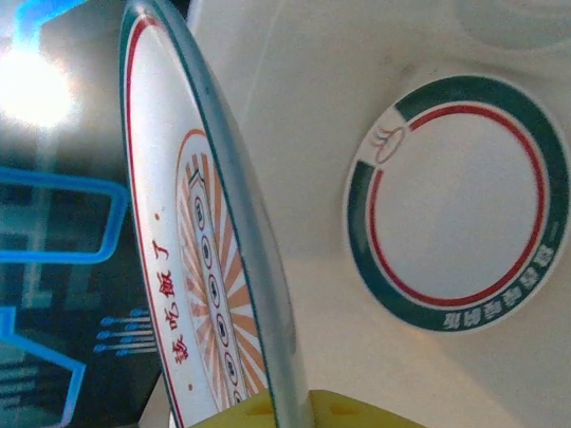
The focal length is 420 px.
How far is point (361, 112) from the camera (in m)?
0.332
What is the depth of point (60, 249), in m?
0.503
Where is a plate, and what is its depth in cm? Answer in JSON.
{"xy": [459, 189], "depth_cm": 28.9}
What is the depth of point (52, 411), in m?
0.753
